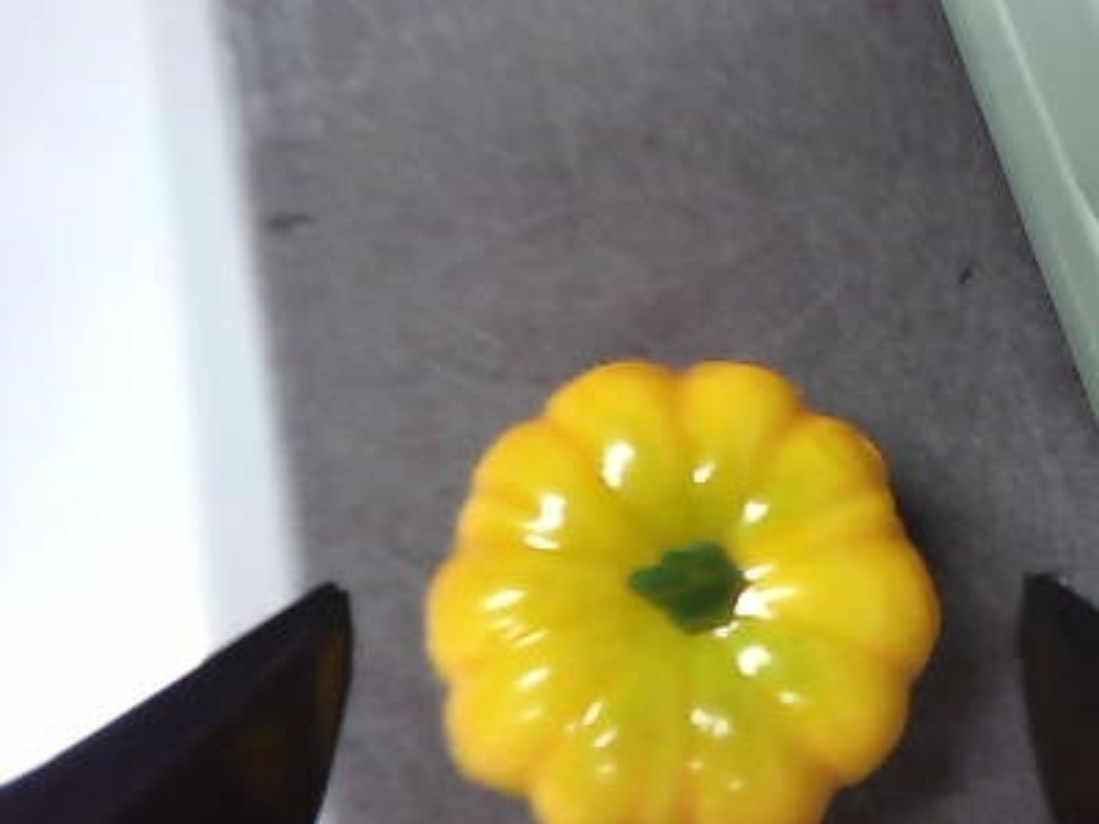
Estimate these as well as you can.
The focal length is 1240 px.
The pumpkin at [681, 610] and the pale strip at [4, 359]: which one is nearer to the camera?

the pumpkin

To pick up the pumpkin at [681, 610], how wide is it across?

75 mm

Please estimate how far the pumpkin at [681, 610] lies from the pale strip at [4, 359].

158 mm

